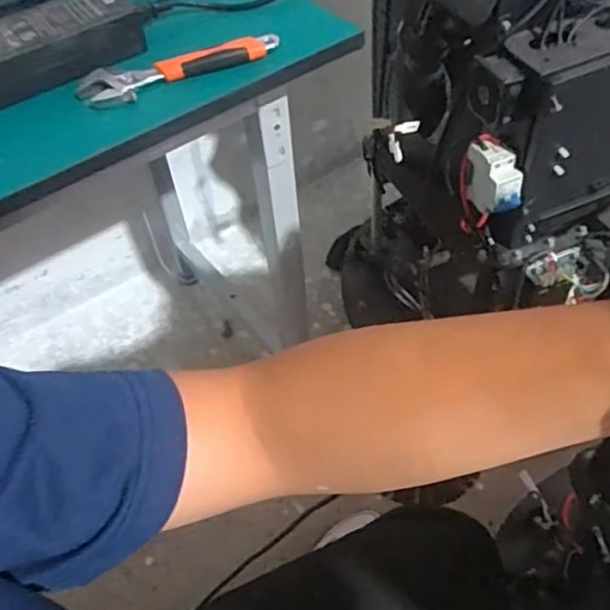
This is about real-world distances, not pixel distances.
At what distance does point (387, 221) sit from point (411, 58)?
48.9cm

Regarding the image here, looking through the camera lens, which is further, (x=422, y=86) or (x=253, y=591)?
(x=422, y=86)

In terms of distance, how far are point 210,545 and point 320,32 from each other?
0.815m

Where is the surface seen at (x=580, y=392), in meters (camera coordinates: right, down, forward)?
(0.104, 0.033, 0.235)

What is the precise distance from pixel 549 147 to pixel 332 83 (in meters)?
0.793

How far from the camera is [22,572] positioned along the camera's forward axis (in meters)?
0.289

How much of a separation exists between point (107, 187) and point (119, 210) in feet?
0.235

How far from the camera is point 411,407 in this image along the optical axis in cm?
27.9

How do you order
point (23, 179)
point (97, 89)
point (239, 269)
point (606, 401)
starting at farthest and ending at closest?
point (239, 269) → point (97, 89) → point (23, 179) → point (606, 401)

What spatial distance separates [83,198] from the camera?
1.202 metres

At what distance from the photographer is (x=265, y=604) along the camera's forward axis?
51.1 centimetres

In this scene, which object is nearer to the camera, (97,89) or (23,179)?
(23,179)

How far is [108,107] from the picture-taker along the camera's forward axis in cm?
55.7

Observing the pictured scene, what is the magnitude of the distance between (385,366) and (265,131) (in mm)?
480

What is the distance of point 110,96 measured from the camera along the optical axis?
56.1cm

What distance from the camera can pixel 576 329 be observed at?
240 mm

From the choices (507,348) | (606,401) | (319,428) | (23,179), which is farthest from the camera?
(23,179)

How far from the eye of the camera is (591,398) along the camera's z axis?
23.4 centimetres

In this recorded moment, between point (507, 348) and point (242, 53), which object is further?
point (242, 53)

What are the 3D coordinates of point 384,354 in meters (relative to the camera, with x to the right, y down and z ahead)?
(0.038, 0.024, 0.297)

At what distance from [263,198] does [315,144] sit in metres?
0.230

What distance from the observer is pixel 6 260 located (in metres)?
1.247

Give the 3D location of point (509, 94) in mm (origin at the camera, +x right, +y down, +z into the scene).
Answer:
(228, -235, 701)
